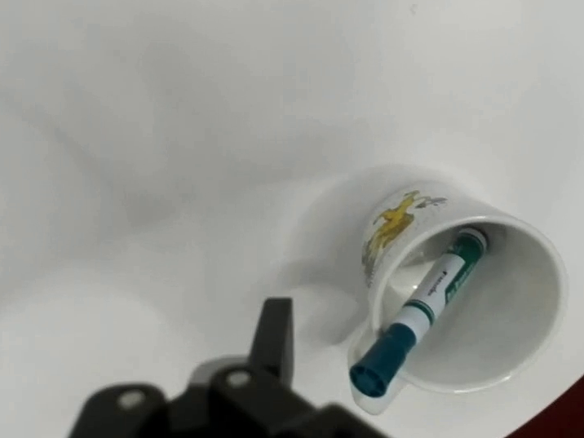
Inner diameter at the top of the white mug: 88 mm
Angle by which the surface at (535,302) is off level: 76 deg
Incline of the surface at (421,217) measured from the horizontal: 85 deg
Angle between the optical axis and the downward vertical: 19 deg
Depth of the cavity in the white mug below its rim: 80 mm
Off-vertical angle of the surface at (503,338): 12 deg
